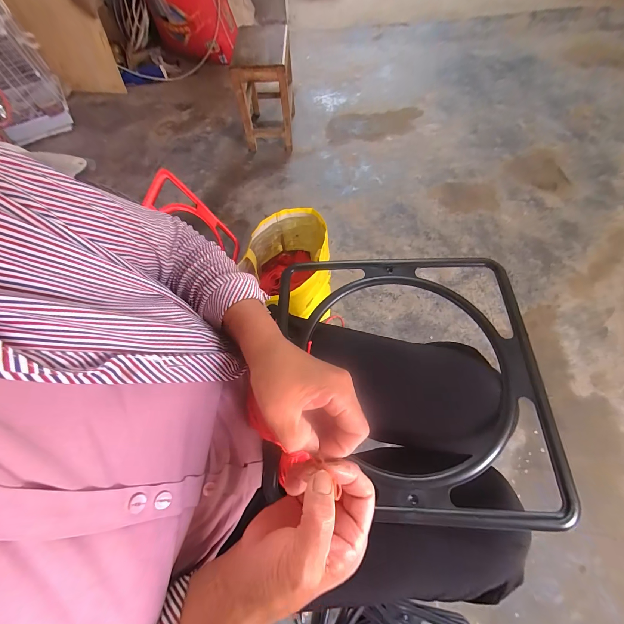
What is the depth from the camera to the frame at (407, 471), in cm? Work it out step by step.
Edge pixels: (284, 272), (578, 520)
Actual size across the view ~ 49.1 cm
Size in pixels = sqrt((578 - 284)**2 + (520 - 272)**2) = 385 px
Focal length ~ 270 px
Distance from the camera = focal length * actual size / size in pixels = 270 * 49.1 / 385 = 34.4 cm
